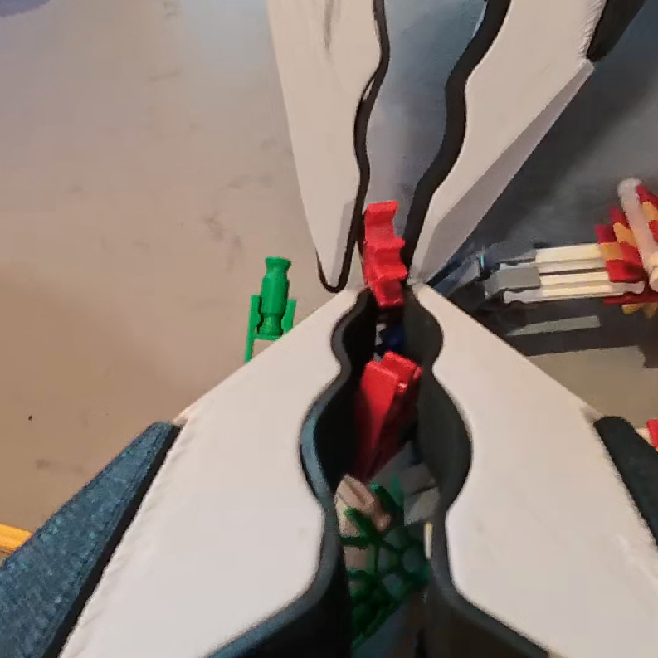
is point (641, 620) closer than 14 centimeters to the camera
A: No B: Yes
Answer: B
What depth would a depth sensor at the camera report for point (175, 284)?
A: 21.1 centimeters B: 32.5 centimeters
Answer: A
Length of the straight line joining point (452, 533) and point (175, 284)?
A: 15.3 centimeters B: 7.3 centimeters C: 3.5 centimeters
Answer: A
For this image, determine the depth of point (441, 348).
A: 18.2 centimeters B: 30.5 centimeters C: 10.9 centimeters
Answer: C
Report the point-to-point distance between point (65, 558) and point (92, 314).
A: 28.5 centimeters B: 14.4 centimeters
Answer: B
